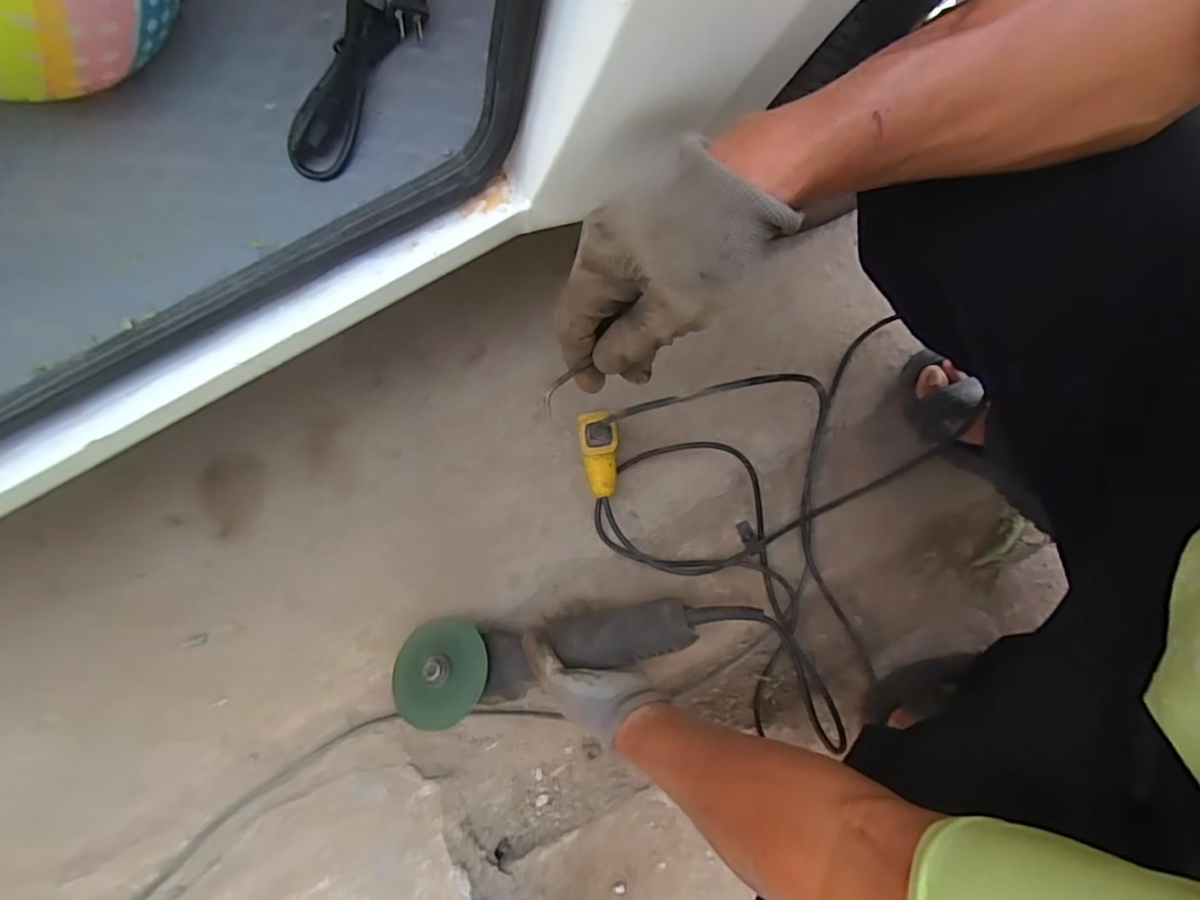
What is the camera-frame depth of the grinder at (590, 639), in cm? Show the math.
Edges: (408, 724), (754, 608)
Physical size across the view ≈ 36.7 cm
Size in pixels = √((754 − 408)² + (724 − 608)²) = 365 px
Focal length ≈ 560 px
Depth = focal length × physical size / size in pixels = 560 × 36.7 / 365 = 56.3 cm
